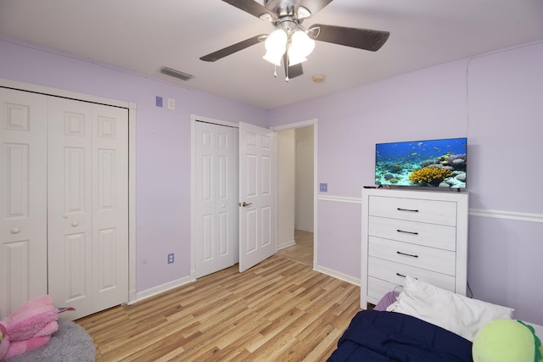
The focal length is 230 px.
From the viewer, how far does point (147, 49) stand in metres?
2.04

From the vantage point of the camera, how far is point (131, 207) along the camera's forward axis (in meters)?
2.48

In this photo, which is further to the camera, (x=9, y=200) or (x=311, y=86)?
(x=311, y=86)

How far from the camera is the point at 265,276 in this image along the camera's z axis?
310 centimetres

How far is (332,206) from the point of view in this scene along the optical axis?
10.3 feet

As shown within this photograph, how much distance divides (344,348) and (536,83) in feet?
8.24

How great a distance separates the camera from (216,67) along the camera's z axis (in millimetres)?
2357

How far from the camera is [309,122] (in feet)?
11.0

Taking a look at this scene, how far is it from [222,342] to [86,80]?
105 inches

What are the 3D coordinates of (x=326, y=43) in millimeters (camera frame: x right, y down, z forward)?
(452, -1135, 1925)

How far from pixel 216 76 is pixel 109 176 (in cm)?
153

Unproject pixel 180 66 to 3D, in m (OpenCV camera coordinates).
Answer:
(-0.92, -1.16, 2.35)

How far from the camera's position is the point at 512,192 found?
1978 mm

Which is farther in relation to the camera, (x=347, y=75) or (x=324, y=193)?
(x=324, y=193)

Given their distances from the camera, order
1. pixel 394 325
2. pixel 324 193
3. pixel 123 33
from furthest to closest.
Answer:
1. pixel 324 193
2. pixel 123 33
3. pixel 394 325

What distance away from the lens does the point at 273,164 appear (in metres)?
3.80

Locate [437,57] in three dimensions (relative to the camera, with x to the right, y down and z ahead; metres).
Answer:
(1.53, -1.14, 2.15)

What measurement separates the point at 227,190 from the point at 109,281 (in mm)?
1665

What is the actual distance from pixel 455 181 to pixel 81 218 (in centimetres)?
348

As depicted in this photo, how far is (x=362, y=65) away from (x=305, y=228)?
3.94m

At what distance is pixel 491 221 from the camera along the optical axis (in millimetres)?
2061

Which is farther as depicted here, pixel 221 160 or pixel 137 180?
pixel 221 160

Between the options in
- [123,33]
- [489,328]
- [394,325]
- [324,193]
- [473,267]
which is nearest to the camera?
[489,328]
